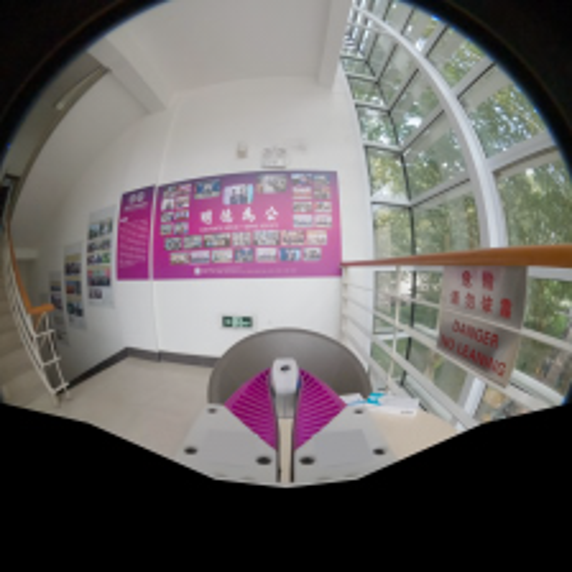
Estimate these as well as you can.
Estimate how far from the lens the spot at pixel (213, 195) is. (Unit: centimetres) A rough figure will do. 227 centimetres
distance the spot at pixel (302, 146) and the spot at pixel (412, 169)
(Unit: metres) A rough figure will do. 1.37 metres
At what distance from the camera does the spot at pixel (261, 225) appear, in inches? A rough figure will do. 91 inches
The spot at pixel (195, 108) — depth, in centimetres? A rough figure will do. 213 centimetres
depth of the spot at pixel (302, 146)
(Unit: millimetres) 2215 millimetres
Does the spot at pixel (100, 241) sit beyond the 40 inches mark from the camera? yep
